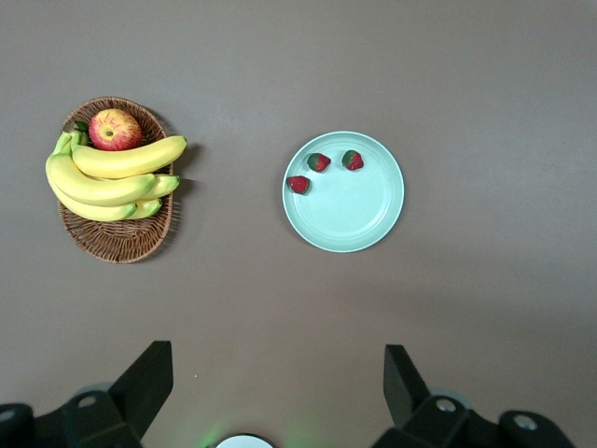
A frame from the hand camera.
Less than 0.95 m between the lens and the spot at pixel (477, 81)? yes
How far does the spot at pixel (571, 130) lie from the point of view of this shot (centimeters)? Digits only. 57.8
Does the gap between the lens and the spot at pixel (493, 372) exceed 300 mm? yes
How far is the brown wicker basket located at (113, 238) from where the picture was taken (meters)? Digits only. 0.647
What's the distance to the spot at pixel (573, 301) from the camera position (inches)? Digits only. 24.4
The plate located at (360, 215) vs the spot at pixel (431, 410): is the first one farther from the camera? yes
